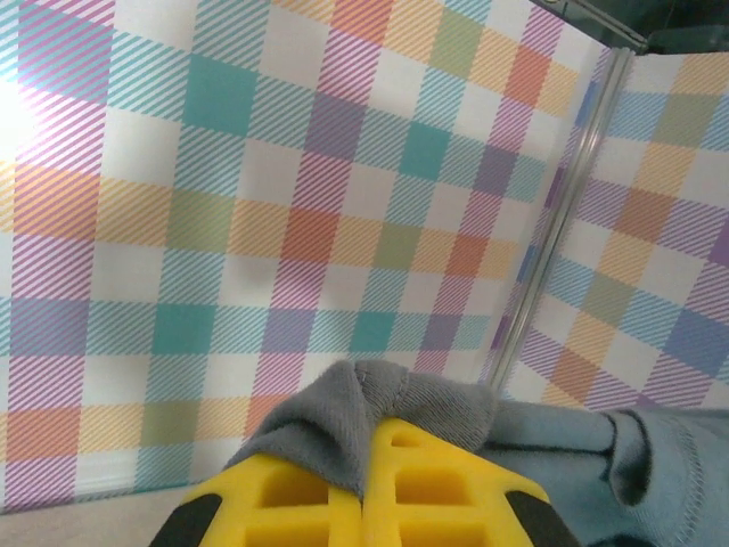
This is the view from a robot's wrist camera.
**Of the surface at <434, 496> and the surface at <70, 345>, which has the smaller depth?**
surface at <434, 496>

**If I drew a straight line from the surface at <70, 345> to the surface at <434, 496>, how long would it be in millimetres?**
694

**What's the length of the vector from the surface at <521, 17> to the surface at <127, 264> in millimetres?**
746

**Give me the range from the camera to the surface at <521, 17>. Give it in millimetres.**
753

**For this image, determine the depth of the surface at <44, 334>. Give it in millimetres.**
603

